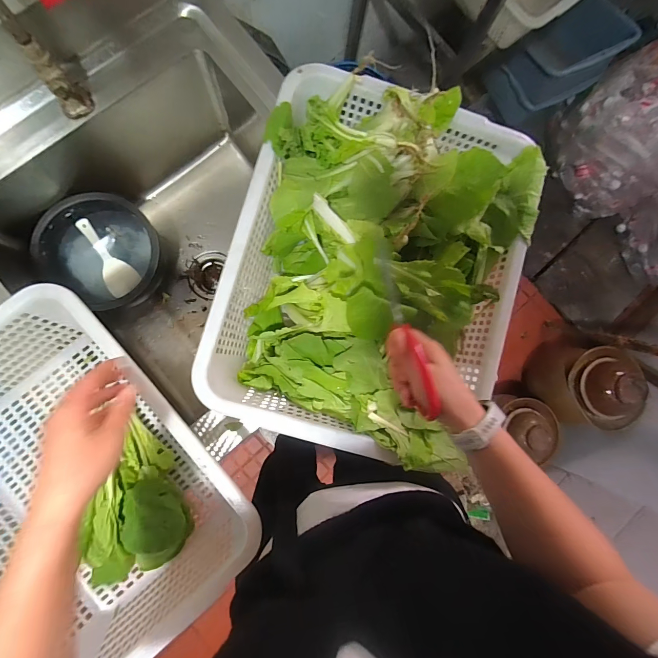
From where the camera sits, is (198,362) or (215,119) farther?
(215,119)

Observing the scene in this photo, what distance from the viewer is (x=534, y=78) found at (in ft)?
3.769

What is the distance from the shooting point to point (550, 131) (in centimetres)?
146.9

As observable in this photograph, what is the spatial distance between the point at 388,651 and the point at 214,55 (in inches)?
32.36

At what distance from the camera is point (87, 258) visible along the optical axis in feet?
2.482

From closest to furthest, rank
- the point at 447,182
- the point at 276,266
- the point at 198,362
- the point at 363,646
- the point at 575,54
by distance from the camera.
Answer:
the point at 363,646, the point at 198,362, the point at 447,182, the point at 276,266, the point at 575,54

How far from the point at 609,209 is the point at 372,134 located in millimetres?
1514

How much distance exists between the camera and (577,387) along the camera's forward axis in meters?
1.186

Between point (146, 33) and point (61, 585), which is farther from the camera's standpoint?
point (146, 33)

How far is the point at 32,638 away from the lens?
242 millimetres

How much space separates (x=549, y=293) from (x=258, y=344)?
1583mm

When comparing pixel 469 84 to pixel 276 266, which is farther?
pixel 469 84

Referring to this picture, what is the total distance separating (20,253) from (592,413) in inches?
64.56

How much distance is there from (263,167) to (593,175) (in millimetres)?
1461

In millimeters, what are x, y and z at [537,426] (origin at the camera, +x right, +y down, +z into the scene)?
(704, 327, 1160)

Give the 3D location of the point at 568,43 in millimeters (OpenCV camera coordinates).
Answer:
(826, -987, 1189)

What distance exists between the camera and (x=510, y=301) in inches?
18.14

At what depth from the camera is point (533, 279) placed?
1.571m

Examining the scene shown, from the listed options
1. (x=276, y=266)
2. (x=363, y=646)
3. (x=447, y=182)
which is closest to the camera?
(x=363, y=646)

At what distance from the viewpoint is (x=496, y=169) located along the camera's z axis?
1.489 feet

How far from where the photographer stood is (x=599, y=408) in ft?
3.848

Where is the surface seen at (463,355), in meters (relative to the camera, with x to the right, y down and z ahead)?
(0.199, 0.040, 0.508)

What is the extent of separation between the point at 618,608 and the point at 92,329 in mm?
580
